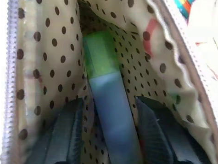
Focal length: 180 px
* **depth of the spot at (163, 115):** 7.5 cm
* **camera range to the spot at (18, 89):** 6.1 cm
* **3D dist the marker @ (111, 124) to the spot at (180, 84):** 6.8 cm
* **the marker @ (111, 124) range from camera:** 12.0 cm
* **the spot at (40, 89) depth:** 6.9 cm
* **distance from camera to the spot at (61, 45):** 8.0 cm
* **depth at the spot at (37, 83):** 6.8 cm
